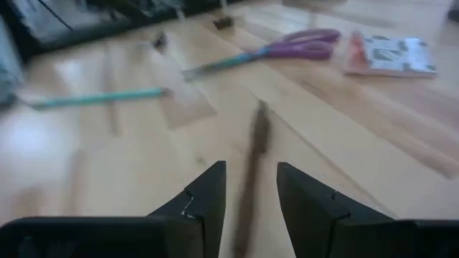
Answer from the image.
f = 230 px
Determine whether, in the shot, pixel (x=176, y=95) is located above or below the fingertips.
Above
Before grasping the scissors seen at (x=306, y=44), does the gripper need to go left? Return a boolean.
False
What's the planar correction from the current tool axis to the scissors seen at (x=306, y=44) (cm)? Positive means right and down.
[8.6, -5.5]
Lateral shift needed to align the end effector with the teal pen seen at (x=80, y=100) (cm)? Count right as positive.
-19.7
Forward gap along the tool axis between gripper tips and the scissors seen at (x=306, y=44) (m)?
0.219
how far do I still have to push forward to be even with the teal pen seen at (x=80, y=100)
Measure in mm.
186
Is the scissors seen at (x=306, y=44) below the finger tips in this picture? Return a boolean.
False
